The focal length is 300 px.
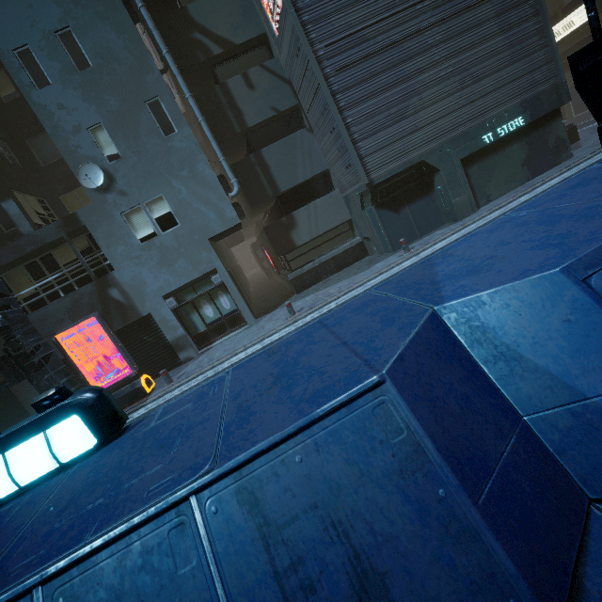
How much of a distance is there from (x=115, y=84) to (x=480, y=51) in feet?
44.3

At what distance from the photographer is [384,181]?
11.6 m

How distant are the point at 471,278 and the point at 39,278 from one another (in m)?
15.5

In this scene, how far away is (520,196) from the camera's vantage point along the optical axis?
11.4 metres

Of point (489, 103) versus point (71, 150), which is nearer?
point (71, 150)

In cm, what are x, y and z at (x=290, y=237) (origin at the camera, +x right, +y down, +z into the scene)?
(-51, -297, 1408)

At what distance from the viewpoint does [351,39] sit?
10.5 metres

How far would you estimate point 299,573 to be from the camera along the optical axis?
107cm

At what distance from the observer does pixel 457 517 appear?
1076 millimetres

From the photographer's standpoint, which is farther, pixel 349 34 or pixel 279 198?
pixel 279 198

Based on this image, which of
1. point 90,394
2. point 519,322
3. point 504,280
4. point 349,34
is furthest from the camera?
point 349,34

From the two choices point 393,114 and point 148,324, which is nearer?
point 393,114

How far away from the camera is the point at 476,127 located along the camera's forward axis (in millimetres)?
11742

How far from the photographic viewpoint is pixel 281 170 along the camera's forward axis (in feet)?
44.5

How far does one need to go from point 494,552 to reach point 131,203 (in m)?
13.3

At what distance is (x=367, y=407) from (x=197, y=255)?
11.9 meters

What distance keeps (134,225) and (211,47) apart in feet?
26.4

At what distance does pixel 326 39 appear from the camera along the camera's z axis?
34.0 feet

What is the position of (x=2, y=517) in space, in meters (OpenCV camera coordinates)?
(-1.85, 1.34, 1.86)

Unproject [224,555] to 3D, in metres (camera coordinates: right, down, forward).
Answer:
(-0.29, 0.95, 1.12)

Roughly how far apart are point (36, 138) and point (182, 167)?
9.10 m

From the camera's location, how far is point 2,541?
1.58 meters

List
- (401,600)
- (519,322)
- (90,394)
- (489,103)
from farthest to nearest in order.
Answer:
(489,103)
(90,394)
(519,322)
(401,600)
